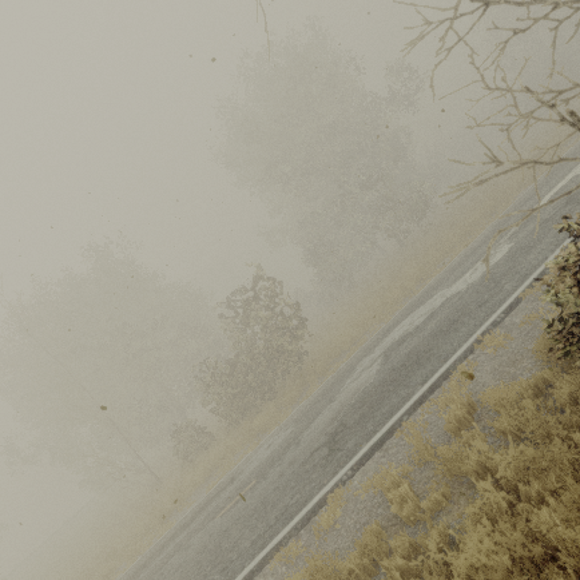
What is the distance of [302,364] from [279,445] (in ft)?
27.9

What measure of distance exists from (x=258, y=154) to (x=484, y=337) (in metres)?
28.1

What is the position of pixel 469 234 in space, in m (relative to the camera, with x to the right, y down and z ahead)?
(8.65, -2.69, 21.71)

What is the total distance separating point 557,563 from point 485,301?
7849 millimetres

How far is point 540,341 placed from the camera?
728cm

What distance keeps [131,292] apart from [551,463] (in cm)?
2867

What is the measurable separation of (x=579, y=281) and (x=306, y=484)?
22.9ft

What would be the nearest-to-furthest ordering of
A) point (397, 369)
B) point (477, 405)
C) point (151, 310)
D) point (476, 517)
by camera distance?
point (476, 517) < point (477, 405) < point (397, 369) < point (151, 310)

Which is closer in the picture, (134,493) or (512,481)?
(512,481)

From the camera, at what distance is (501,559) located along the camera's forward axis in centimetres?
444

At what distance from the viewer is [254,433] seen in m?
17.7

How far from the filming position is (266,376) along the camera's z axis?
21738mm

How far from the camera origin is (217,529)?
1085 centimetres

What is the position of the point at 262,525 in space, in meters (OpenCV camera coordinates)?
(-0.63, 5.16, 9.31)

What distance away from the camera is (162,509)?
658 inches

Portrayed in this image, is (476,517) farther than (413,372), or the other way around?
(413,372)

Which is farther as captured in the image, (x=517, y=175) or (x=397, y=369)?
(x=517, y=175)

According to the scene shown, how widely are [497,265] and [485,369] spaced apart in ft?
17.6

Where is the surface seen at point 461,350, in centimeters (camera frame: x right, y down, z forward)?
(381, 137, 999)

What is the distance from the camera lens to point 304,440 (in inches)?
473

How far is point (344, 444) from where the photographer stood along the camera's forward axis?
9984 mm

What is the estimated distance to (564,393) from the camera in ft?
20.2

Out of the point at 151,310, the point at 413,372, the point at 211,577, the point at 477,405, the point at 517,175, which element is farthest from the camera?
the point at 151,310
